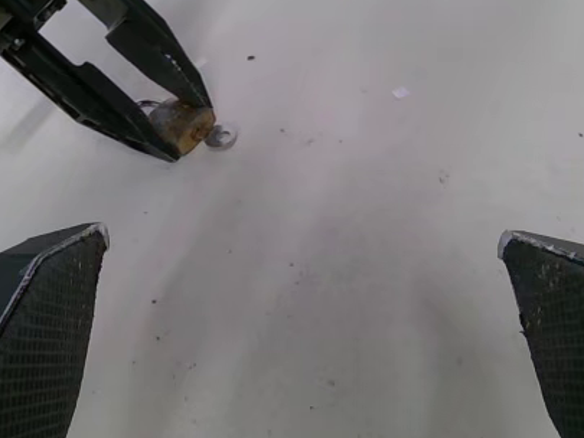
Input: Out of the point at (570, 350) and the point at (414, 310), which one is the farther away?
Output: Comparing how far the point at (570, 350) and the point at (414, 310) are from the camera, the farther is the point at (414, 310).
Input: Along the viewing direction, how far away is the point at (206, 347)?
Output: The depth of the point at (206, 347) is 166 millimeters.
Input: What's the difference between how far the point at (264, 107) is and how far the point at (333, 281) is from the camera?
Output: The range offset of the point at (264, 107) beyond the point at (333, 281) is 52 millimeters.
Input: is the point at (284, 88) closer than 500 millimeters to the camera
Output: yes
